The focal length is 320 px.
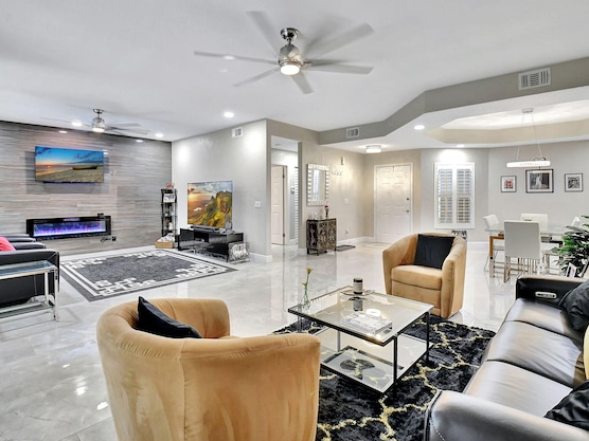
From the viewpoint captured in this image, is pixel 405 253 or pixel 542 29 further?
pixel 405 253

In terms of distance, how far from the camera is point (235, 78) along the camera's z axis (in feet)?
13.4

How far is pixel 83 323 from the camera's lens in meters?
3.31

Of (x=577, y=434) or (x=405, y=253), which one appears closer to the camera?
(x=577, y=434)

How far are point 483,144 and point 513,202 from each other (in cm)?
165

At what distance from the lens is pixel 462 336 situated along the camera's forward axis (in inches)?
113

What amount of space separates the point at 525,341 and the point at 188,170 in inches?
302

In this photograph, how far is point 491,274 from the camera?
5008mm

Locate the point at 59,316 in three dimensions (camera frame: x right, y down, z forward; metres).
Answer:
(-2.50, 1.03, 3.47)

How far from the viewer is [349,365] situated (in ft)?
7.76

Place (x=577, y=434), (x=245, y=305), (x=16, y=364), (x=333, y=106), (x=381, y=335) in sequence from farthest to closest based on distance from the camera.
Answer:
(x=333, y=106) → (x=245, y=305) → (x=16, y=364) → (x=381, y=335) → (x=577, y=434)

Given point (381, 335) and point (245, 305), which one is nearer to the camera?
point (381, 335)

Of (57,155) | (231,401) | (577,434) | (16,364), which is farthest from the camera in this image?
(57,155)

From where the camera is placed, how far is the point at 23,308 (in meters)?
3.46

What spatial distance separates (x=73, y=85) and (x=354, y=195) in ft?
21.7

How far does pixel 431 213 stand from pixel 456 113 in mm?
3972

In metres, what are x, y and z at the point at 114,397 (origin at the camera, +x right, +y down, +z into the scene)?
(-0.70, 0.69, 1.27)

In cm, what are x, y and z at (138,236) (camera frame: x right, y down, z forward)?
(-385, 39, 800)

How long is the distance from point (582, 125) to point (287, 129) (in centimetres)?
583

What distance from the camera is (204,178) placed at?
7.64m

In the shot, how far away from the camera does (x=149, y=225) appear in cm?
820

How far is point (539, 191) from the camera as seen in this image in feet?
24.4

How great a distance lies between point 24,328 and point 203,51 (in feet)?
10.8
